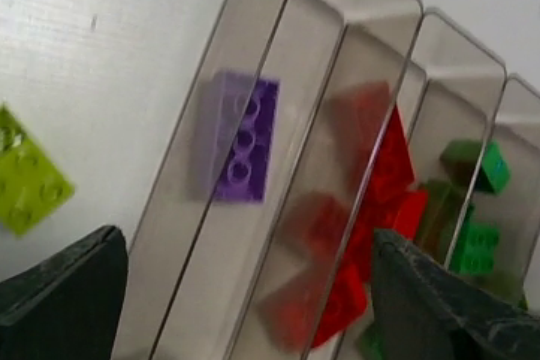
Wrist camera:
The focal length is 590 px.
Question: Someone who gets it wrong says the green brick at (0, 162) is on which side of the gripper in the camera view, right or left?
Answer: Right.

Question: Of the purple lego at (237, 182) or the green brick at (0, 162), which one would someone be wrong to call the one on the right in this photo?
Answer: The green brick.

